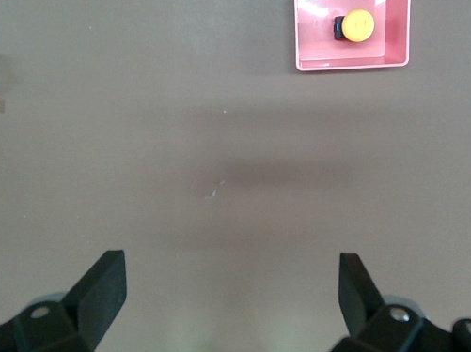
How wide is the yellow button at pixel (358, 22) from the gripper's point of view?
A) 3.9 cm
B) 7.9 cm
A
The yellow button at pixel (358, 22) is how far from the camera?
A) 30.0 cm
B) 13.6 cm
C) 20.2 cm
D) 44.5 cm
D
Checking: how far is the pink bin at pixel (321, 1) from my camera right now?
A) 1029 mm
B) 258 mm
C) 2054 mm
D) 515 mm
D
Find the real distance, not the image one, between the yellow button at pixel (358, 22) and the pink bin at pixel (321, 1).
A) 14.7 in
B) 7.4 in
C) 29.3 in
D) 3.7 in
D
